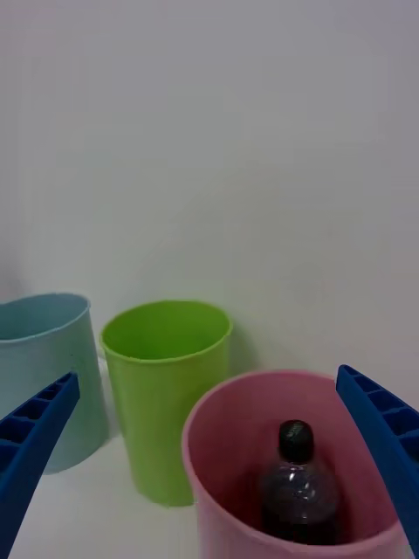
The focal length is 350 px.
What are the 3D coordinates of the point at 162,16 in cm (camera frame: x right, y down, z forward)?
(-5.3, -32.8, 41.8)

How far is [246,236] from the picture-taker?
0.430m

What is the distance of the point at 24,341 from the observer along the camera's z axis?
421mm

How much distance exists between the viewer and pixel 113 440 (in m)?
0.553

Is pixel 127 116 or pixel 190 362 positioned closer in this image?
pixel 190 362

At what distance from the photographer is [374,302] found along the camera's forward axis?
0.355 metres

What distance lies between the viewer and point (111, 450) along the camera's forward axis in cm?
53.3

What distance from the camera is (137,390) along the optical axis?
382 millimetres

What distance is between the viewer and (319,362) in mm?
421

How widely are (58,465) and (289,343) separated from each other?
37.8cm

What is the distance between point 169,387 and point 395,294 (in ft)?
0.828

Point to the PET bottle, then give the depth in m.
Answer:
(299,495), 0.285 m

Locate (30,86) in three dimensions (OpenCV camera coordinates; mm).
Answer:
(-331, -369, 638)

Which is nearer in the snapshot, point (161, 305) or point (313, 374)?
point (313, 374)

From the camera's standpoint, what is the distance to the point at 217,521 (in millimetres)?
208

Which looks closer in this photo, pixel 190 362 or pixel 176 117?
pixel 190 362

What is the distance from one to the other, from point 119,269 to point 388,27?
50.1 cm

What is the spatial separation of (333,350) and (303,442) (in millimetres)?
135
